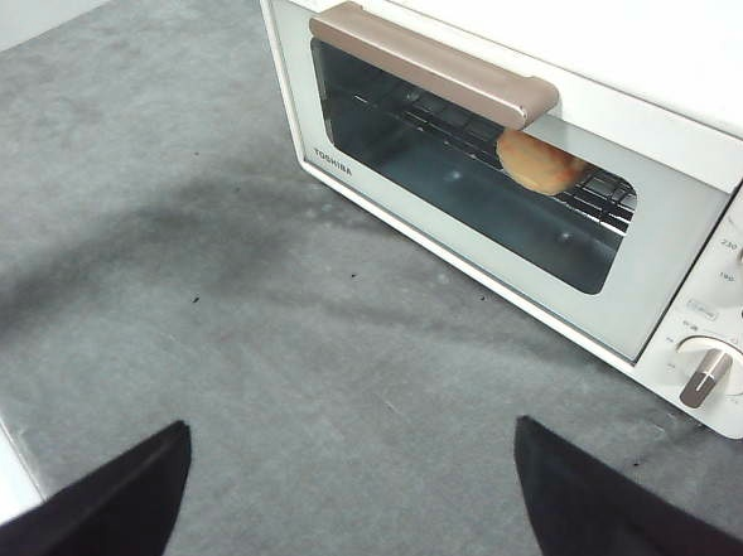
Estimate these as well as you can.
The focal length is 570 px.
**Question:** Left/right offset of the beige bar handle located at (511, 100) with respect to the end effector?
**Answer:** 6.6 centimeters to the right

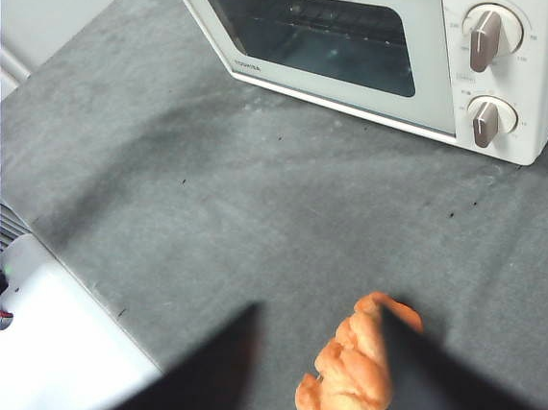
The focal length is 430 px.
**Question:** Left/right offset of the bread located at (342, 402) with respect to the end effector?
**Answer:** 1.7 centimeters to the right

